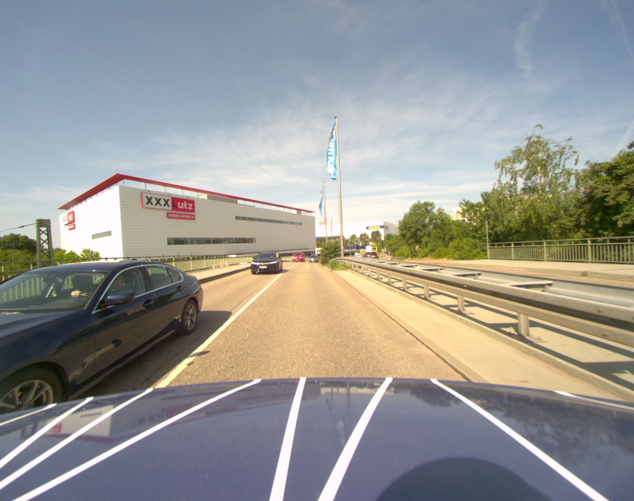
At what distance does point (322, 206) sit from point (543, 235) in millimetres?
24311

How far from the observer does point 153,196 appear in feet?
251

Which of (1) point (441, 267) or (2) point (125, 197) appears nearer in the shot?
(1) point (441, 267)

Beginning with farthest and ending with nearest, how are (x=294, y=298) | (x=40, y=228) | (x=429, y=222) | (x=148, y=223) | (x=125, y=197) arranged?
(x=148, y=223) → (x=125, y=197) → (x=429, y=222) → (x=40, y=228) → (x=294, y=298)

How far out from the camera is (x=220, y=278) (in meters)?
15.2

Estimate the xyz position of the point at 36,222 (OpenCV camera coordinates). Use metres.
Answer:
(-11.00, -1.08, 9.36)

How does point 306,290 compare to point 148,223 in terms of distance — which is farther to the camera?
point 148,223

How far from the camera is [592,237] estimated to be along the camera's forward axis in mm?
13895

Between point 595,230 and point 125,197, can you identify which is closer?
point 595,230

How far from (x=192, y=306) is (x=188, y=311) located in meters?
0.30

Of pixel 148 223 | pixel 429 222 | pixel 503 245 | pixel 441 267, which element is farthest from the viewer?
pixel 148 223

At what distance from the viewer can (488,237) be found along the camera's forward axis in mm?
20012

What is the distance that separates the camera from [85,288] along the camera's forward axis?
308cm

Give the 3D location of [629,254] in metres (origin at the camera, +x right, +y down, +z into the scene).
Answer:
(13.77, 0.19, 12.10)

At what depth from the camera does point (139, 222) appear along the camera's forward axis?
72.5 m

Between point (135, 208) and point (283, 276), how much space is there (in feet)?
250

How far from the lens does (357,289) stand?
9.39 m

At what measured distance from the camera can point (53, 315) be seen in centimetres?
355

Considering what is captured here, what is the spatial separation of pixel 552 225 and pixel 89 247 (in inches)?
3545

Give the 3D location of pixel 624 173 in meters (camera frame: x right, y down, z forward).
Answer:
(13.54, -3.39, 12.08)

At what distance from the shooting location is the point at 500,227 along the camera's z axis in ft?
71.5

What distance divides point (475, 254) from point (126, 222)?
82618mm

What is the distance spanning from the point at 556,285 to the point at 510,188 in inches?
403
